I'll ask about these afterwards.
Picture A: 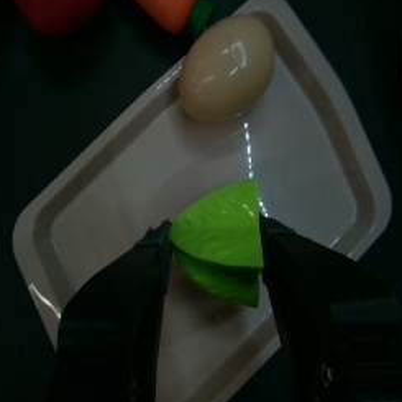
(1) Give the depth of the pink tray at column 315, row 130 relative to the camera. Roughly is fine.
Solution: 17 cm
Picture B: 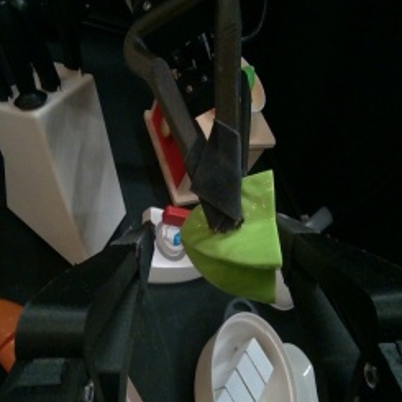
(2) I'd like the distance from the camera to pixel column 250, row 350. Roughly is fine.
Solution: 30 cm
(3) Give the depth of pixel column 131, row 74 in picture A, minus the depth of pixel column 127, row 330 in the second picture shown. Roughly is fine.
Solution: 6 cm
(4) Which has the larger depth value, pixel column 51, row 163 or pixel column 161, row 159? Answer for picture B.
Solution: Pixel column 161, row 159
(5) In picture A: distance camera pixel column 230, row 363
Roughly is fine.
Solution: 16 cm
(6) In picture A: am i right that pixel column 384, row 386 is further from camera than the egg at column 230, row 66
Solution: No
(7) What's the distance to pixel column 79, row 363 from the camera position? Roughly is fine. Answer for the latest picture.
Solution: 7 cm
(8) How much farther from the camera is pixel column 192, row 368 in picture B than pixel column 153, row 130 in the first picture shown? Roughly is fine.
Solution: 13 cm
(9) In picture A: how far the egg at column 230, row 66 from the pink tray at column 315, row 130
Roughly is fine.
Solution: 7 cm
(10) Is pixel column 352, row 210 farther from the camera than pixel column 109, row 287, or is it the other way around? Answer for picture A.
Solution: Pixel column 352, row 210
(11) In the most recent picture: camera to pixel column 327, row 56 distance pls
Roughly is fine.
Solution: 46 cm
